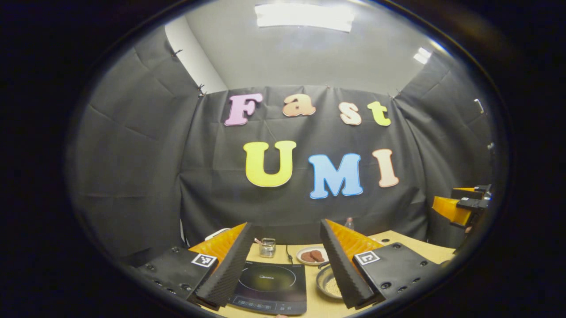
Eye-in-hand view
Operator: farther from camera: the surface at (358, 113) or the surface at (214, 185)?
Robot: the surface at (358, 113)
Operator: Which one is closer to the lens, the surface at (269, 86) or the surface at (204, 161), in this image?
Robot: the surface at (204, 161)
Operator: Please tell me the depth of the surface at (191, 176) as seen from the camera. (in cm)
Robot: ~88.9 cm
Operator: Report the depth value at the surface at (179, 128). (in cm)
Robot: ~90.0 cm
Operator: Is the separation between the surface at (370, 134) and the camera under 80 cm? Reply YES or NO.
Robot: NO
